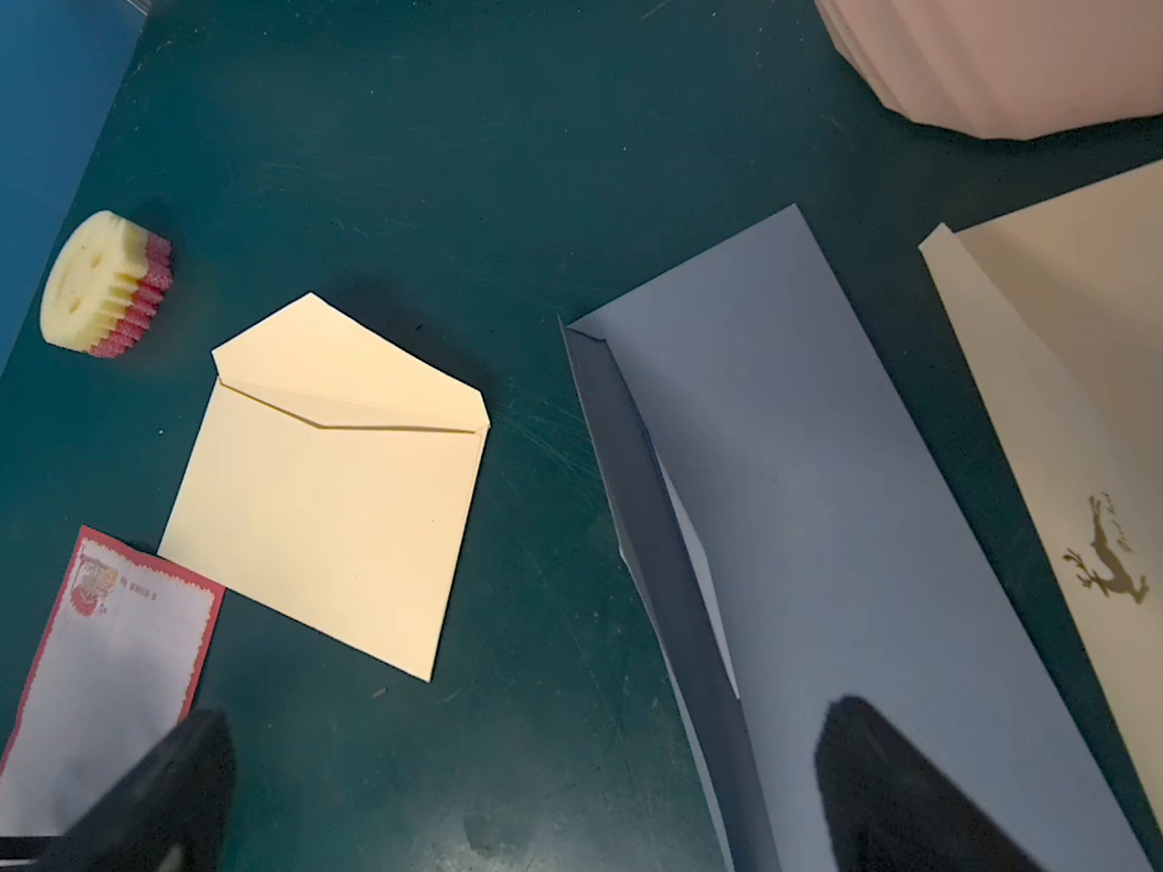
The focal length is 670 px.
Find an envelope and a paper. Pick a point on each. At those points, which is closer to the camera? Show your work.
Envelope: at (326, 489), depth ≈ 36.1 cm
Paper: at (730, 377), depth ≈ 26.7 cm
Depths: 26.7 < 36.1
Closer: paper
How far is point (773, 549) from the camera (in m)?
0.242
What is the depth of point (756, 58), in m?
0.304
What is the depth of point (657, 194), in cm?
31.1
